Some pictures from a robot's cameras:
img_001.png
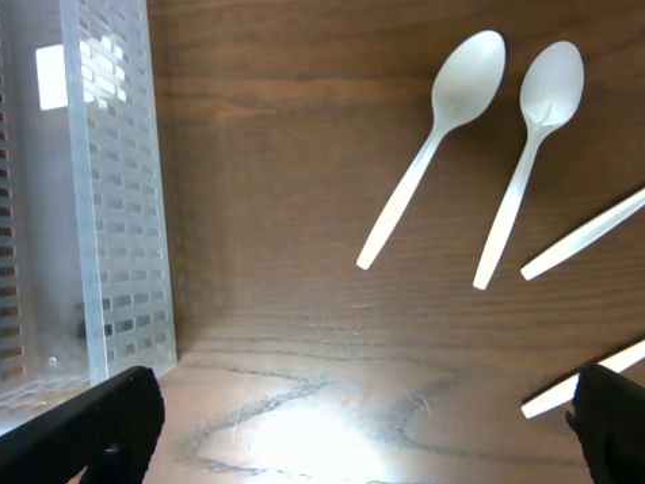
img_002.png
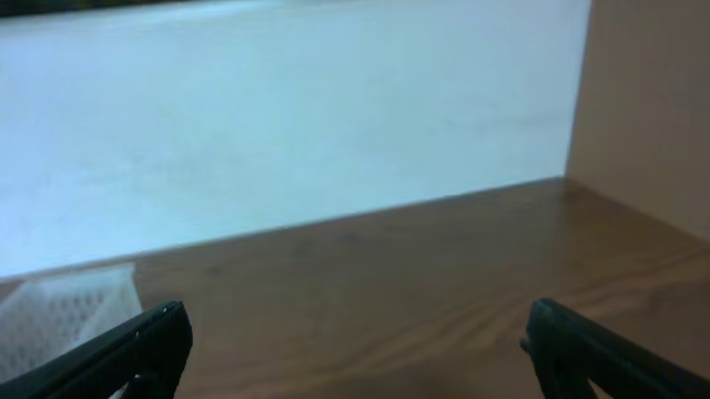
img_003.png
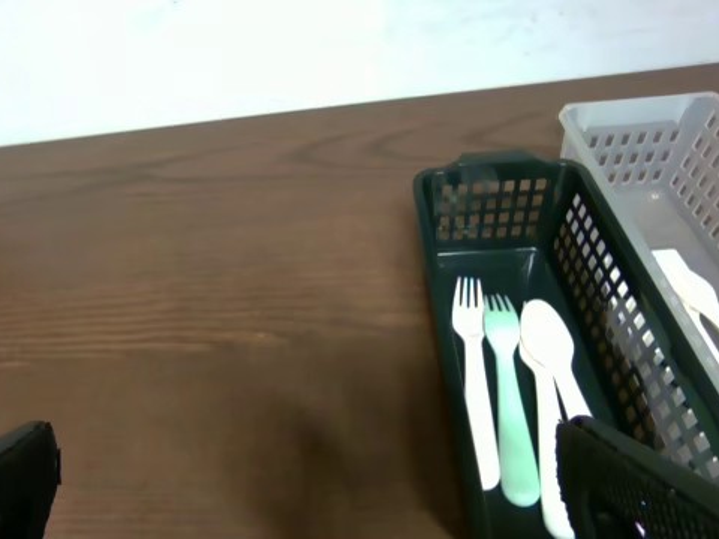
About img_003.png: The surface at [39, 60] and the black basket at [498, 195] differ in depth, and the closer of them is the black basket at [498, 195].
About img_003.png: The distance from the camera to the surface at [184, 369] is 0.369 m.
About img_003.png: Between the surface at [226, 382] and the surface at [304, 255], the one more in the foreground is the surface at [226, 382].
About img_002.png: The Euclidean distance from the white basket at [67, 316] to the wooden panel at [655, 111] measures 0.836 m.
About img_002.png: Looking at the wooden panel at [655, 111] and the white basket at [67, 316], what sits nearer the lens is the white basket.
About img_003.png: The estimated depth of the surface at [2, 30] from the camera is 0.496 m.
